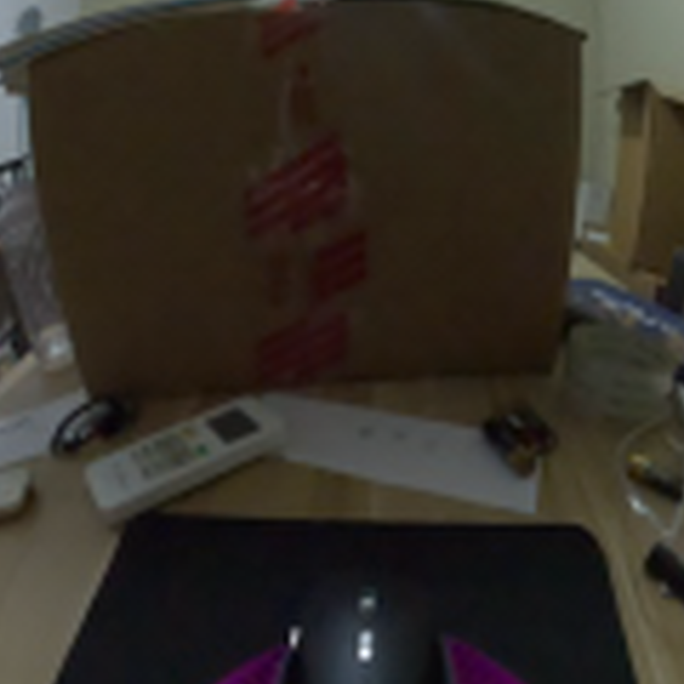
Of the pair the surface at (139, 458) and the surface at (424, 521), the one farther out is the surface at (139, 458).
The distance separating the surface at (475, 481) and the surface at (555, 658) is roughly 13 centimetres.
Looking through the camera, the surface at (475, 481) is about 29 centimetres away.
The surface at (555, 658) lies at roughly 17 centimetres from the camera.
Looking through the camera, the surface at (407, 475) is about 30 centimetres away.
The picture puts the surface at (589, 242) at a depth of 226 centimetres.
